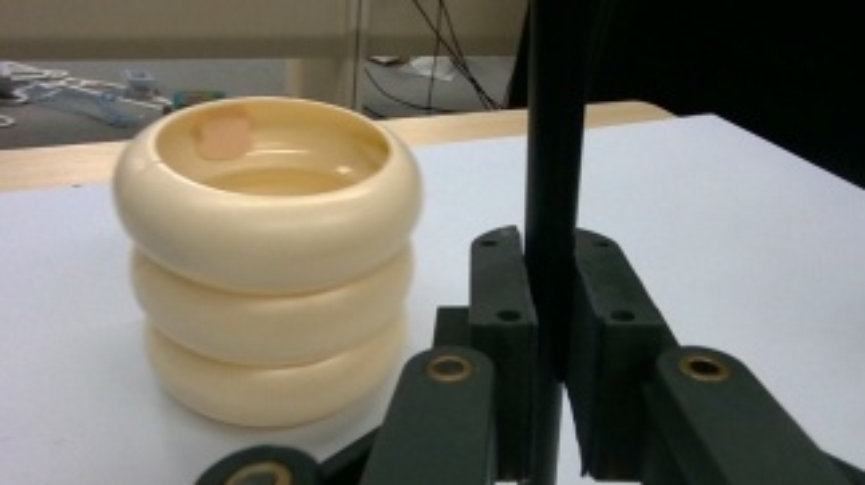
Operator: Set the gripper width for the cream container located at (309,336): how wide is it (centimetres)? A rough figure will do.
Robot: The cream container located at (309,336): about 9 centimetres.
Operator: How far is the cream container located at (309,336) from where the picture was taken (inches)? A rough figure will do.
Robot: Approximately 8 inches.
